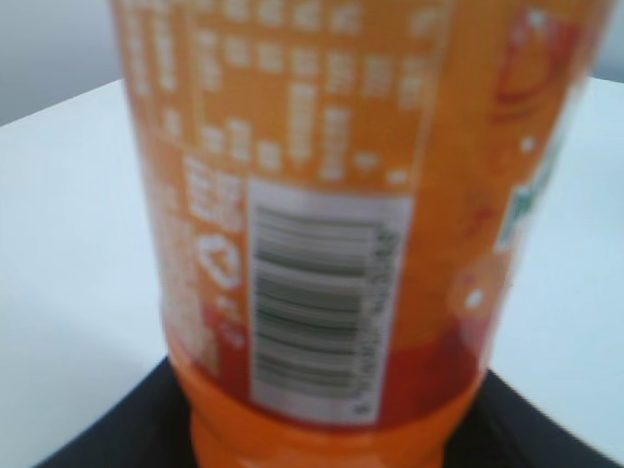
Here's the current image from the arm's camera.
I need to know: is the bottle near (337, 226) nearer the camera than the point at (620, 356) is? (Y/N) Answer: Y
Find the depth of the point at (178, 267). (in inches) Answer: approx. 2.6 inches
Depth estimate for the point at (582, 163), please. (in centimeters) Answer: approx. 36.3 centimeters
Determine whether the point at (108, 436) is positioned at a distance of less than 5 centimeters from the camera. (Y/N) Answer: N
